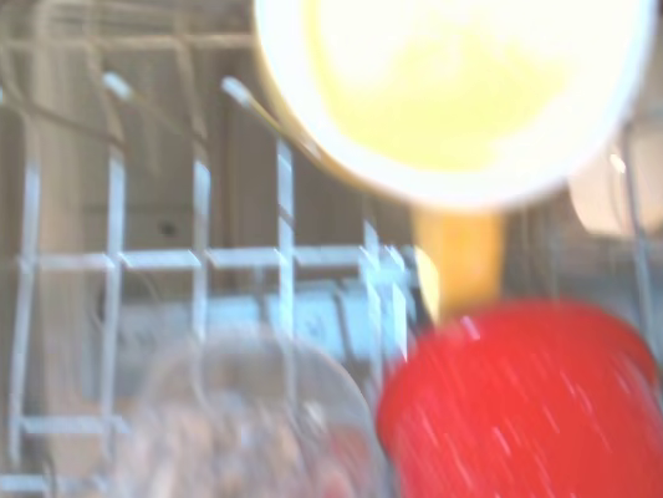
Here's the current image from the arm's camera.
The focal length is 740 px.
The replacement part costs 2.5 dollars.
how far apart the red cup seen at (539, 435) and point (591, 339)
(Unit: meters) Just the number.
0.038
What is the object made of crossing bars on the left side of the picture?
It is a wire dish rack.
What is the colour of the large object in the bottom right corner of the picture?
Red
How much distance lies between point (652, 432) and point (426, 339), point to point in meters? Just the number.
0.069
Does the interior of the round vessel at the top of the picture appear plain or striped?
Plain
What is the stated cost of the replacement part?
The replacement part costs 2.5 dollars.
